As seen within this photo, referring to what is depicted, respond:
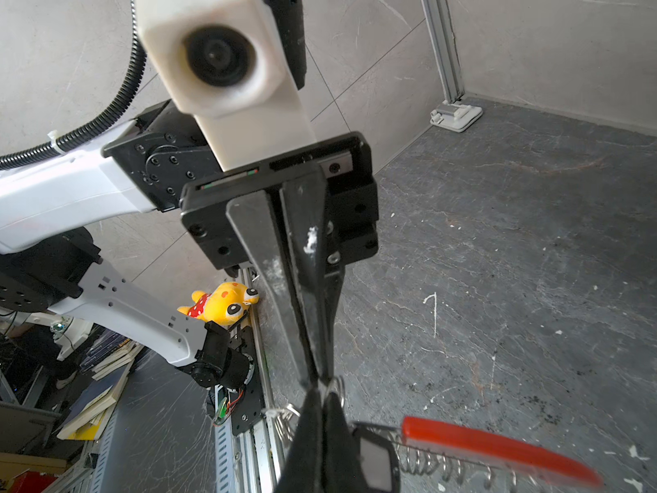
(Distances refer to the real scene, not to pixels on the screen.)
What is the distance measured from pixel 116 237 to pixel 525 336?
828 mm

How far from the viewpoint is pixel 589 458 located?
269mm

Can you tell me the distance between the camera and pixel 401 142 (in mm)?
771

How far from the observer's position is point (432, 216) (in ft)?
1.757

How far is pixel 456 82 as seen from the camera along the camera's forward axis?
699 millimetres

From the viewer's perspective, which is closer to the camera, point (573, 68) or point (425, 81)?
point (573, 68)

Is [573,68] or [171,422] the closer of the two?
[573,68]

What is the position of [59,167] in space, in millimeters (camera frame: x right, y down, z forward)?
(-192, -53, 196)

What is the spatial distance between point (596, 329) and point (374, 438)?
0.384 m

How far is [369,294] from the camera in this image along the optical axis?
51.2cm

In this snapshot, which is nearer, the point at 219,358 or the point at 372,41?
the point at 219,358

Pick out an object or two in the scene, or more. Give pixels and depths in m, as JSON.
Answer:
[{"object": "fob", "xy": [375, 461], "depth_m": 0.069}]

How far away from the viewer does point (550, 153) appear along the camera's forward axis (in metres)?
0.473

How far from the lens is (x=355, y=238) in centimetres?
15.9

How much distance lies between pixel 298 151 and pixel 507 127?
592mm

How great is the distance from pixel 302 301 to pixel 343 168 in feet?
0.224

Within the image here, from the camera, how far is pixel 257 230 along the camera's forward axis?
0.117 metres

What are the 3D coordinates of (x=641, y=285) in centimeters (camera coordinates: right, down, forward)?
(35.7, 4.2, 31.7)
